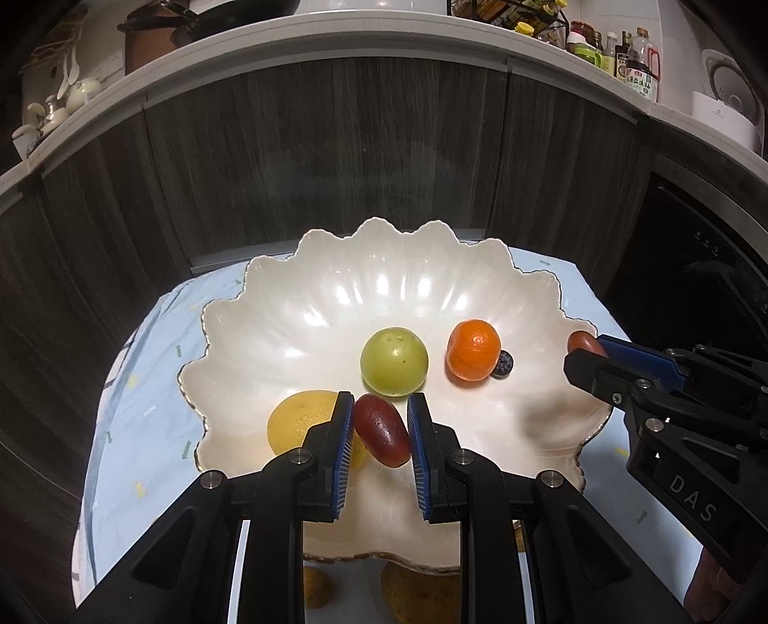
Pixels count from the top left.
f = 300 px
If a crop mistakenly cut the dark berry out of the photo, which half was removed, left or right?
Right
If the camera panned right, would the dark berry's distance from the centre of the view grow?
No
